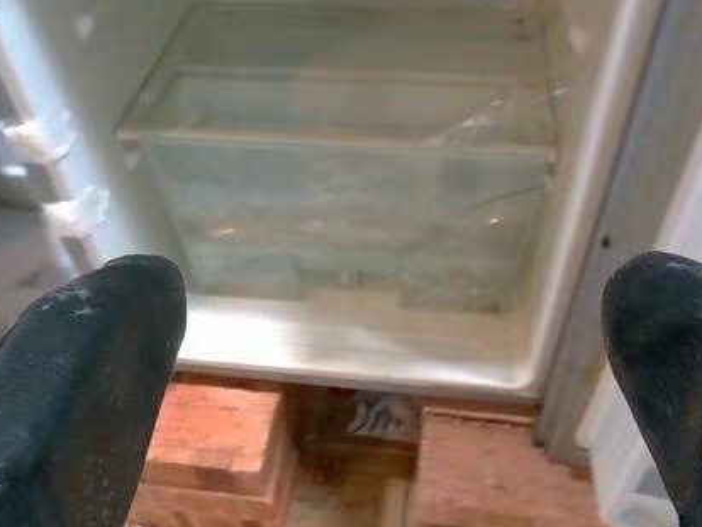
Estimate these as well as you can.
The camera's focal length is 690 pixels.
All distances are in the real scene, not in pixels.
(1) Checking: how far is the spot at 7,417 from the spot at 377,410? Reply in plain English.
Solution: 853mm or so.
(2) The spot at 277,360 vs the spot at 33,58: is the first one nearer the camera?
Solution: no
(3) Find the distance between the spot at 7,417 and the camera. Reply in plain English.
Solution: Close to 61mm.
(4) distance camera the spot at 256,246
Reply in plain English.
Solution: Somewhere near 683mm.
